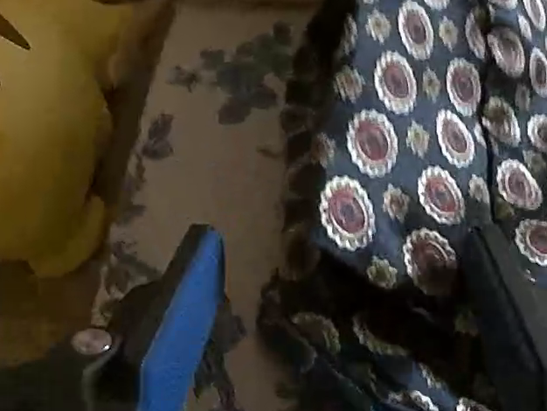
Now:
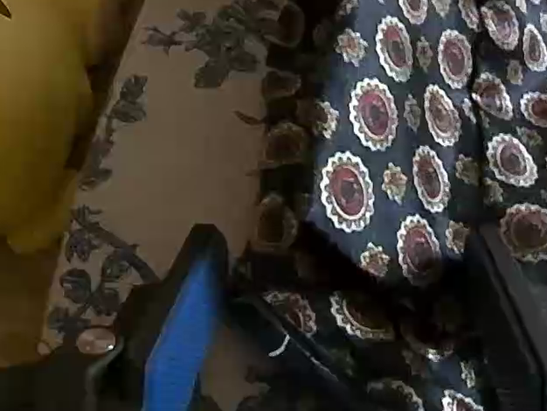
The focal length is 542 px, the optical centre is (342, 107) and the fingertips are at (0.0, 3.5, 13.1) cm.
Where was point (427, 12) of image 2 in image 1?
[434, 45]
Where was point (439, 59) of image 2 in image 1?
[447, 89]
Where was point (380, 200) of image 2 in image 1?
[382, 219]
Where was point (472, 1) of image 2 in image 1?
[478, 30]
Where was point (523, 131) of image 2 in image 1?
[530, 155]
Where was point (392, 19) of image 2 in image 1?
[393, 55]
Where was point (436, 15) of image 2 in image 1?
[443, 46]
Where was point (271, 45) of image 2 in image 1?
[289, 81]
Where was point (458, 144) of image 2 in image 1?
[471, 166]
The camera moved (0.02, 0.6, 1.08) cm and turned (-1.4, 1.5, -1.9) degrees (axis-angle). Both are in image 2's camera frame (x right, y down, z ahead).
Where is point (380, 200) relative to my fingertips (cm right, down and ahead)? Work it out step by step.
In image 1: (382, 219)
Lens distortion: too large to triangulate
Depth ≈ 11.8 cm
Right of the camera = (x - centre x) × depth / focal length = (380 - 342) × 11.8 / 542 = 0.8 cm
Down from the camera = (y - centre y) × depth / focal length = (200 - 107) × 11.8 / 542 = 2.0 cm
From the fingertips = (right, down, depth) - fingertips = (0.8, 2.0, 11.8) - (0.0, 3.5, 13.1) = (0.8, -1.5, -1.3) cm
Between the fingers? maybe
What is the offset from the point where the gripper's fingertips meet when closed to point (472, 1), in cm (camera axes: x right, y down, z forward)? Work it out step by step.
In image 1: (478, 30)
Lens distortion: too large to triangulate
Depth ≈ 16.2 cm
Right of the camera ≈ 4.0 cm
Down from the camera ≈ -3.3 cm
From the fingertips = (right, down, depth) - fingertips = (4.0, -3.3, 16.2) - (0.0, 3.5, 13.1) = (4.0, -6.8, 3.1) cm
Between the fingers? no
